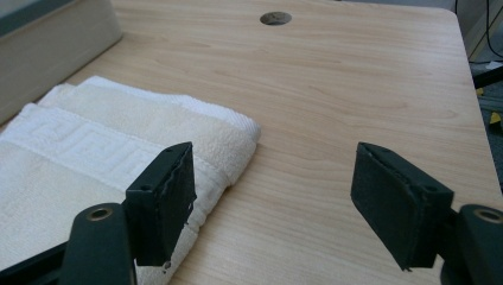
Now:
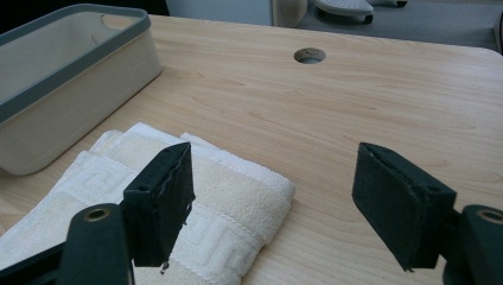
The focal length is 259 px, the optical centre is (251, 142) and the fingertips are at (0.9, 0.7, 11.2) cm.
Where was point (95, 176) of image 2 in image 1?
[44, 125]
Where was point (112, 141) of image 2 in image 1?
[64, 94]
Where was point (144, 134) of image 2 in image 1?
[99, 86]
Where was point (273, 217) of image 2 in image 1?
[238, 155]
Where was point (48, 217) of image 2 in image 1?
out of view
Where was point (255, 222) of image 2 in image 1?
[218, 158]
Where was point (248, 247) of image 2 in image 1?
[212, 183]
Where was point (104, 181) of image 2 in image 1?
[55, 130]
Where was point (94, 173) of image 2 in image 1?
[42, 123]
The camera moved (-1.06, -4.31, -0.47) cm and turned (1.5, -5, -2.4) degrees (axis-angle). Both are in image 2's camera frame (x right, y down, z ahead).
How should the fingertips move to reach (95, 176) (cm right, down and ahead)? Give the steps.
Same point in image 1: (44, 125)
Lens distortion: small
With the camera's turn undone = (44, 125) rotated by (-1.5, 5, 2.4) degrees = (80, 125)
Shift in y = 125 - 176 = -51 px
Pixels from centre = 125 - 142 = -17 px
Depth = (focal length · move down - pixels from centre · move ahead) / shift = (259 · (-4.31) - (-17) · (-0.47)) / (-51) = (-1116.29 - 7.99) / (-51) = -1124.28 / (-51) = 22.0 cm
Right of the camera ≈ -13.4 cm
Down from the camera ≈ 3.0 cm
Offset = (right, down, depth) - fingertips = (-13.4, 3.0, 22.0) - (0.9, 0.7, 11.2) = (-14.3, 2.3, 10.8) cm
Between the fingers? no
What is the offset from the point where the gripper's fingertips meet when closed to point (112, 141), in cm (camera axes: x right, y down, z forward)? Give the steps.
Same point in image 1: (64, 94)
Lens distortion: small
With the camera's turn undone = (64, 94) rotated by (-1.5, 5, 2.4) degrees = (99, 97)
Shift in y = 97 - 141 = -44 px
Pixels from centre = 97 - 142 = -45 px
Depth = (focal length · move down - pixels from centre · move ahead) / shift = (259 · (-4.31) - (-45) · (-0.47)) / (-44) = (-1116.29 - 21.15) / (-44) = -1137.44 / (-44) = 25.9 cm
Right of the camera = (x - centre x) · depth / focal length = (112 - 251) · 25.9 / 259 = -13.9 cm
Down from the camera = (y - centre y) · depth / focal length = (141 - 142) · 25.9 / 259 = -0.1 cm
Offset = (right, down, depth) - fingertips = (-13.9, -0.1, 25.9) - (0.9, 0.7, 11.2) = (-14.8, -0.8, 14.7) cm
Between the fingers? no
